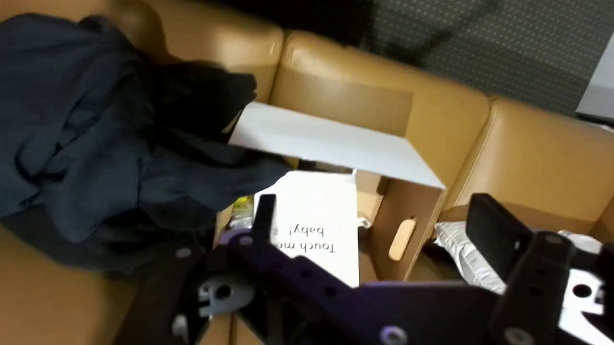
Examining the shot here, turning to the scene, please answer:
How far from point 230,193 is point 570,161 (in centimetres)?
104.8

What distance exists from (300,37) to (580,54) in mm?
1425

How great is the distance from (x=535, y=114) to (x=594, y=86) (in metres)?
0.897

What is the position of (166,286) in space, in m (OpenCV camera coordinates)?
(-0.038, 0.030, 0.093)

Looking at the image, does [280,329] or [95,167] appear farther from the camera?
[95,167]

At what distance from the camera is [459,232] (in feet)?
3.378

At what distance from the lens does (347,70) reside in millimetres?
834

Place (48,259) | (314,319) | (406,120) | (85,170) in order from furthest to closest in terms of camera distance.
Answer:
(406,120), (48,259), (85,170), (314,319)

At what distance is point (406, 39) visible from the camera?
1359mm

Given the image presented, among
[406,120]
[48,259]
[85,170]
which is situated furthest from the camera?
[406,120]

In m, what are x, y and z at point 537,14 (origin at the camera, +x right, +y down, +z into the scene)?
(0.928, -0.651, 1.437)

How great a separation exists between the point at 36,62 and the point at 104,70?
11.0 centimetres

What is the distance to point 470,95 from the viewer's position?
0.955m

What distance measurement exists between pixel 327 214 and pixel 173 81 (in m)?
0.405

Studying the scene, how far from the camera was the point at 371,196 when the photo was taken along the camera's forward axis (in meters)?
0.941

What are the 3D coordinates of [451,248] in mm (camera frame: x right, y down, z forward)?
(405, 214, 1009)

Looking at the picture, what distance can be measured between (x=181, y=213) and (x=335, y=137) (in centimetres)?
34.7

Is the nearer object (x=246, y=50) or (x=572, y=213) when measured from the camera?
(x=246, y=50)

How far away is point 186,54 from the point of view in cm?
73.0

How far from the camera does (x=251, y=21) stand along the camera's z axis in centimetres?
76.0

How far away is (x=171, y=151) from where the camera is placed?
0.583m

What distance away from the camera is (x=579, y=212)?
1156 millimetres

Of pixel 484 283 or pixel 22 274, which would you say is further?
pixel 484 283
